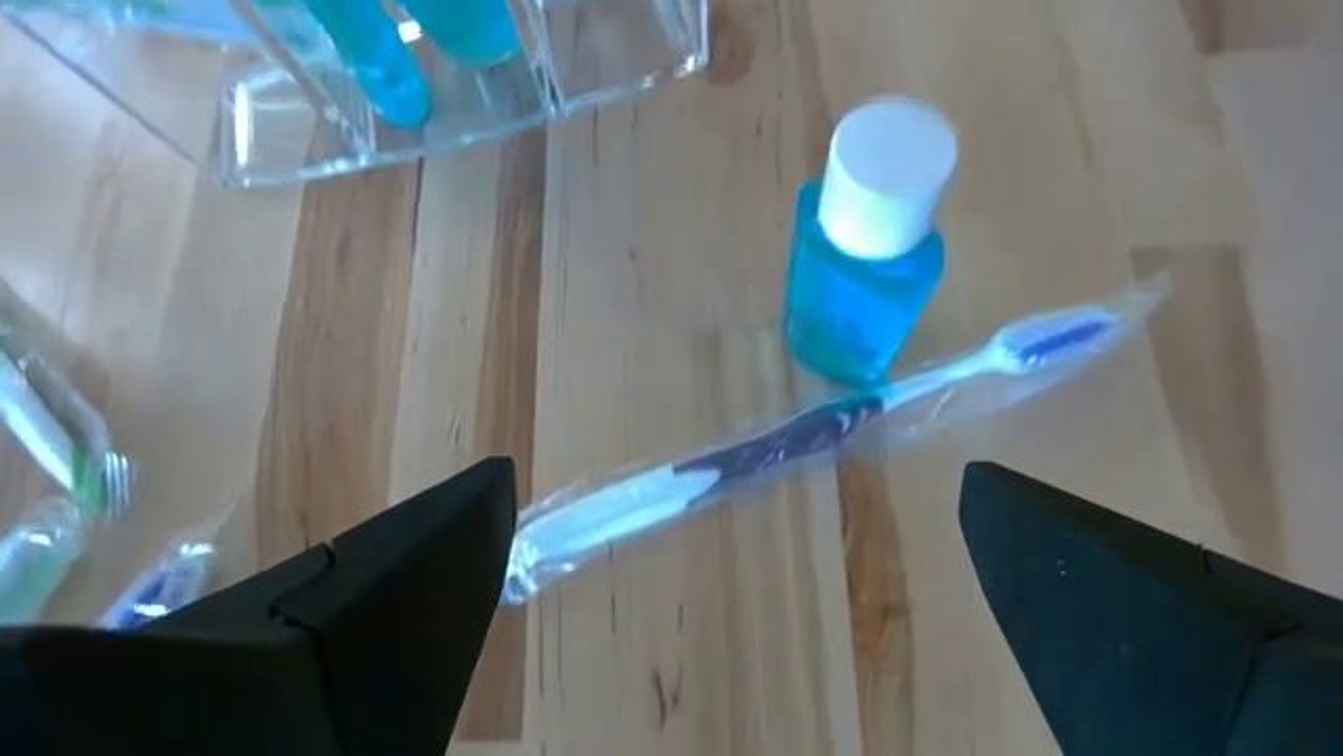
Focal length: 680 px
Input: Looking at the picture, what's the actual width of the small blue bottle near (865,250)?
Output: Close to 3.2 cm.
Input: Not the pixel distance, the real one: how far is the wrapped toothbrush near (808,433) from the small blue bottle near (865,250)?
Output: Just about 7.3 cm.
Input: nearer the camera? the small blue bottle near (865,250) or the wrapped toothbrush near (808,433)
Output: The small blue bottle.
